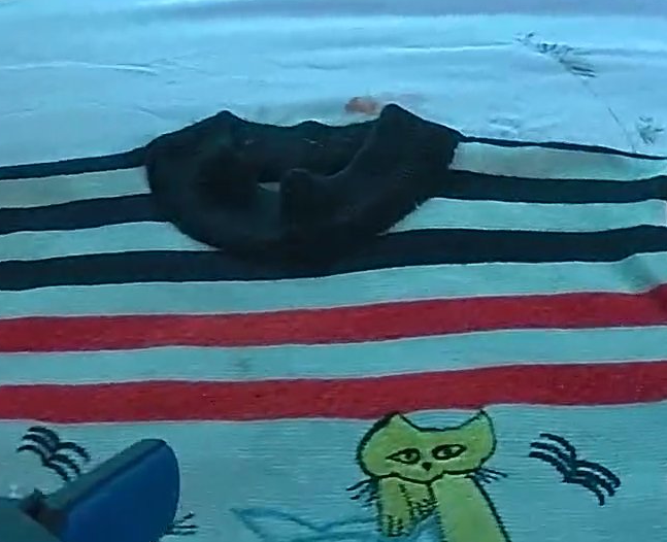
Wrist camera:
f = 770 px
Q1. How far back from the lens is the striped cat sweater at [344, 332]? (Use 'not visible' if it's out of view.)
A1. 12.3 inches.

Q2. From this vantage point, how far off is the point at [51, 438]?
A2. 11.0 inches.

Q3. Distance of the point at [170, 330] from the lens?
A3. 12.5 inches.

